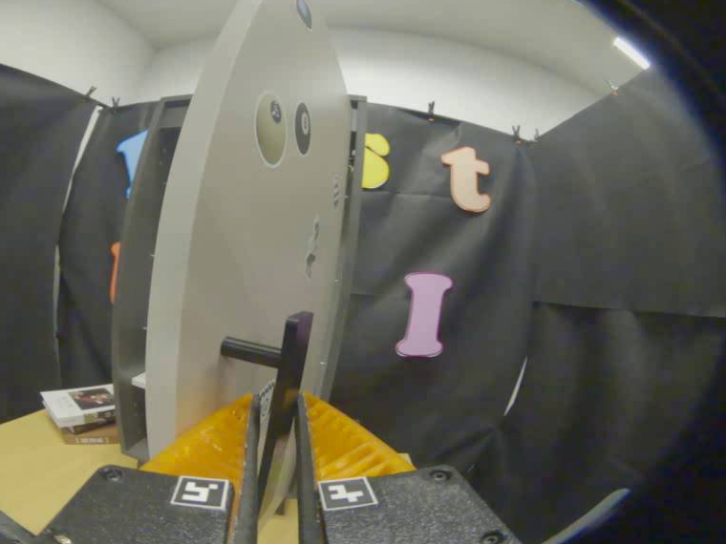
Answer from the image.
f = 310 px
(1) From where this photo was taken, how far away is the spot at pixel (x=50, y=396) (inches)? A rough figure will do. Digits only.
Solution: 18
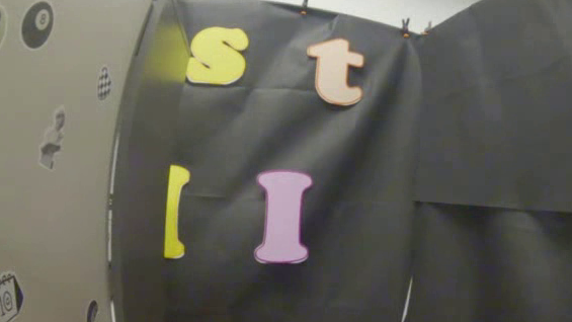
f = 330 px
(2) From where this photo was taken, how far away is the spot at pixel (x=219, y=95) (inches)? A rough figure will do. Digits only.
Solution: 39
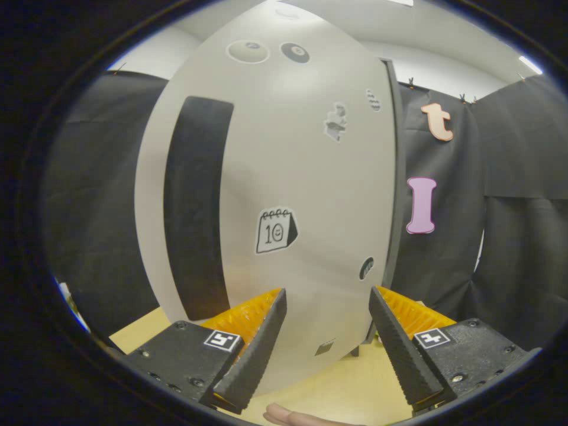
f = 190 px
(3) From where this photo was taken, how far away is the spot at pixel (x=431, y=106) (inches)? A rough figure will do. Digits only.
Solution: 27
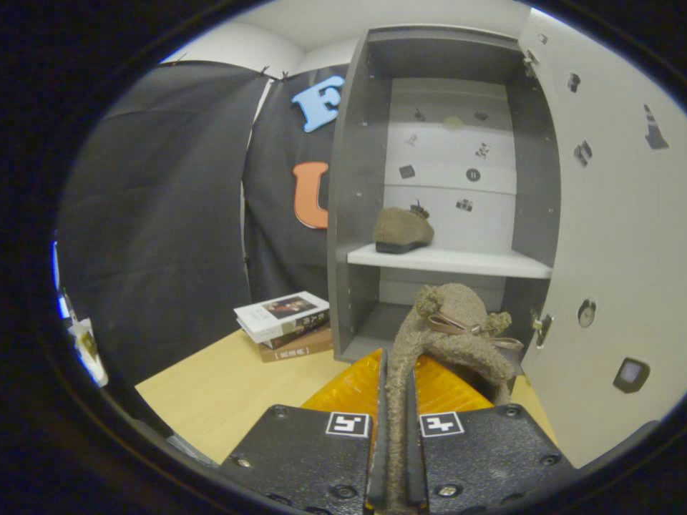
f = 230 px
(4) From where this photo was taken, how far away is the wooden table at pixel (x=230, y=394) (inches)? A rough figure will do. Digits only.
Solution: 15
